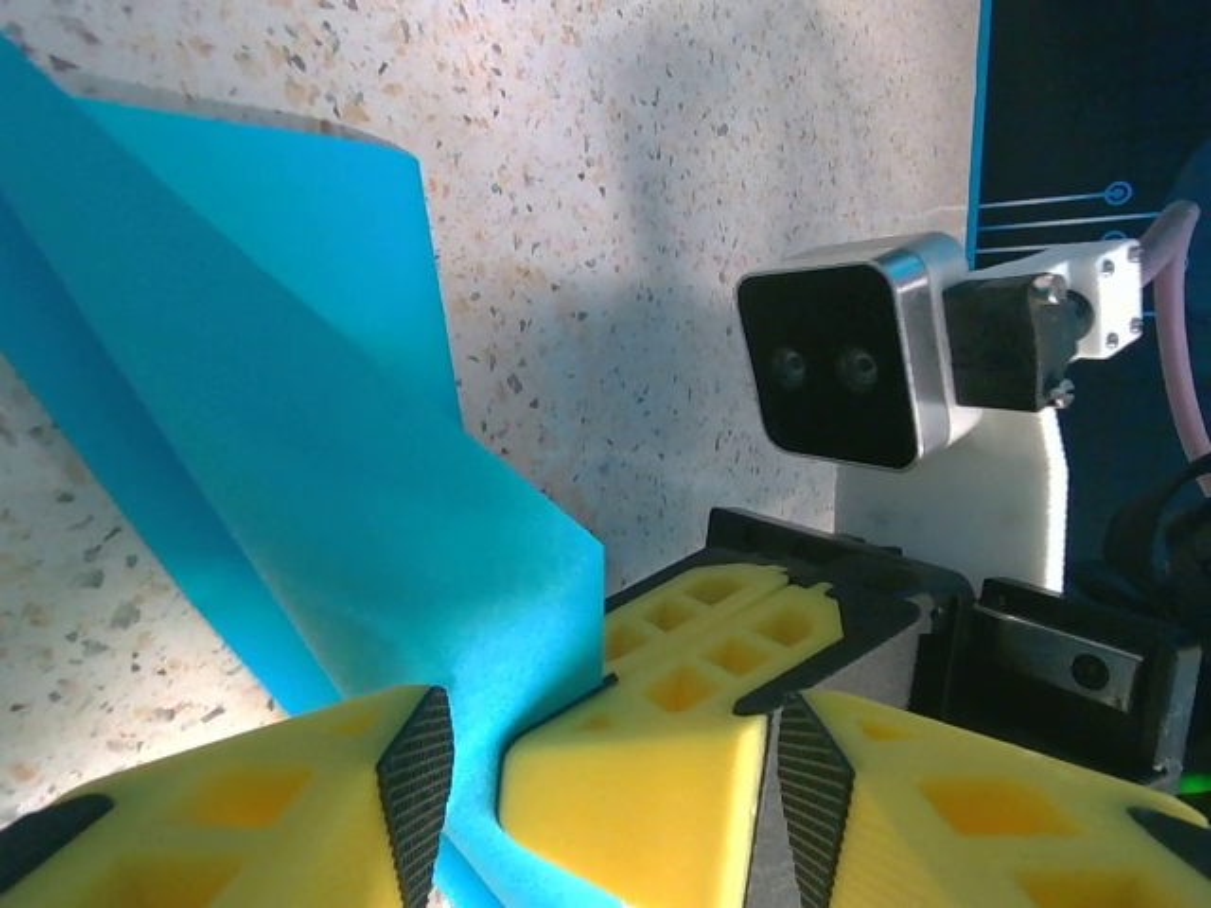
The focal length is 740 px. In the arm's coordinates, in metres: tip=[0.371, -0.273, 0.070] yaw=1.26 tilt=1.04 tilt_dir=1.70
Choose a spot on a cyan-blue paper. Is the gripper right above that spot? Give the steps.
Cyan-blue paper: at (220, 303)
Where the gripper would land: (484, 682)
Error right in the picture ≈ -0.025 m
Error up in the picture ≈ 0.053 m
Picture right, in the arm's axes = (cos(yaw), sin(yaw)) = (cos(1.26), sin(1.26)) = (0.306, 0.952)
Picture up, in the arm's axes = (-sin(yaw), cos(yaw)) = (-0.952, 0.306)
Move = error right × picture right + error up × picture up = -0.025 × (0.306, 0.952) + 0.053 × (-0.952, 0.306) = (-0.058, -0.008) m
Target = tip + move = (0.371, -0.273) + (-0.058, -0.008) = (0.313, -0.281) m
Length of the move = √((-0.058)² + (-0.008)²) = 0.059 m
Lined up (within 0.02 m)? 0.059 ≥ 0.02, so no
